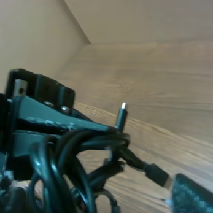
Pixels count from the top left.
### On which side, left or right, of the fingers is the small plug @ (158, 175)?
right

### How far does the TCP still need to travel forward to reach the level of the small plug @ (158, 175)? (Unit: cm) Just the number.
7.1

